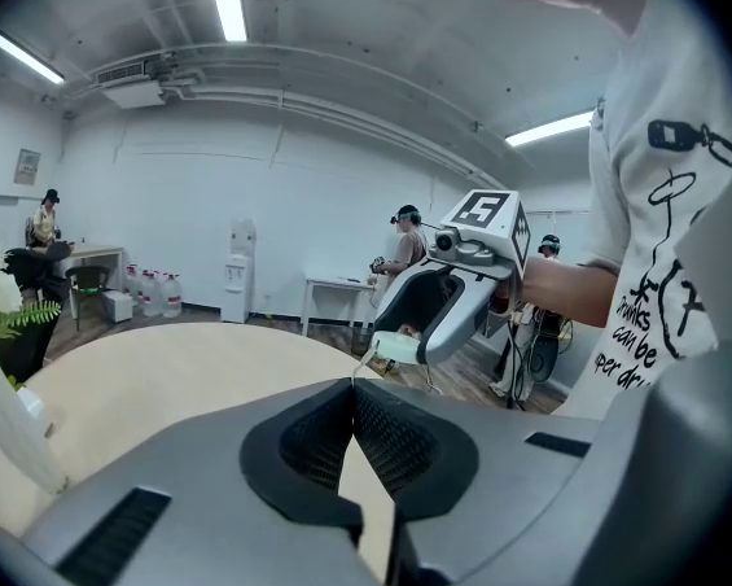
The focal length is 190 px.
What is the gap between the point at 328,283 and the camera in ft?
7.17

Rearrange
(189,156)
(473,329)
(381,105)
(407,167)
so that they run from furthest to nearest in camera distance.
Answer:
(407,167)
(381,105)
(189,156)
(473,329)

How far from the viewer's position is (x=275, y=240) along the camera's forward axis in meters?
2.45

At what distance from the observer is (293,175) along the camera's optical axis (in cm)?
233.8

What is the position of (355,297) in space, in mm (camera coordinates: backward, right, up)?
(-3051, -160, -72)

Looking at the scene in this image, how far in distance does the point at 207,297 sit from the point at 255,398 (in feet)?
8.87

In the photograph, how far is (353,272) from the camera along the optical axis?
296.0cm

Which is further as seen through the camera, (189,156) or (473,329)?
(189,156)

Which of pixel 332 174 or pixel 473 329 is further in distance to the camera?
pixel 332 174

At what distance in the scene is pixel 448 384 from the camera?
6.488ft

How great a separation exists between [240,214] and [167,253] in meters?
1.20

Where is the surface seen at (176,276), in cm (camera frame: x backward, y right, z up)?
(-189.2, -243.8, 19.3)

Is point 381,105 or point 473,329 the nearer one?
point 473,329

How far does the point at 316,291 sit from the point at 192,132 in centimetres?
302.8

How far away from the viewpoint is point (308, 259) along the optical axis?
2.68 m

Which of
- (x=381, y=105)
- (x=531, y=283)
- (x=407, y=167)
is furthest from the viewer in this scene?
(x=407, y=167)

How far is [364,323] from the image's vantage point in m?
3.10

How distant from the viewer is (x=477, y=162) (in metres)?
3.01

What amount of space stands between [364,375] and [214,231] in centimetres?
274.3

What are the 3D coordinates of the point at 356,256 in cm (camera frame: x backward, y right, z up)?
(-292.2, -13.4, 55.8)

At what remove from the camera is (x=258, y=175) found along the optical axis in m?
2.17

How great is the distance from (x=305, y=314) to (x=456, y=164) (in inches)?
127.99

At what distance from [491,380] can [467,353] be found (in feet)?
2.42
